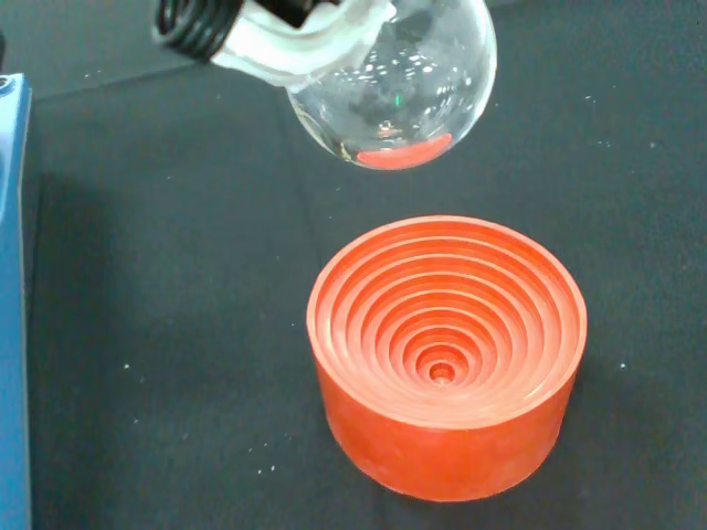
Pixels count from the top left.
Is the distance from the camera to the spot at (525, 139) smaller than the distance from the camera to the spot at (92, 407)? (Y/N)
N
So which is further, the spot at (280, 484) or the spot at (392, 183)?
spot at (392, 183)
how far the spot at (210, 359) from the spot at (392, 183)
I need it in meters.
0.14
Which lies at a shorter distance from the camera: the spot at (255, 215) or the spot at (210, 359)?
spot at (210, 359)
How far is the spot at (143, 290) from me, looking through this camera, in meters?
0.32
